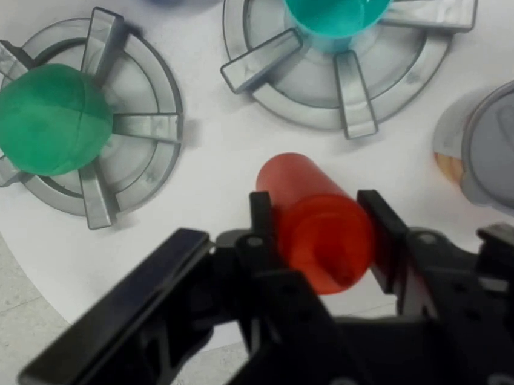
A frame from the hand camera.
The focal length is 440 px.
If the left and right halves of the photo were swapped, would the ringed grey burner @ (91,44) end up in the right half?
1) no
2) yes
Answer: 2
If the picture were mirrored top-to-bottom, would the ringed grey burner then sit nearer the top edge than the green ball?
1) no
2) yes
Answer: 1
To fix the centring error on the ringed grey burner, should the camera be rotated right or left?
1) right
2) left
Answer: 2
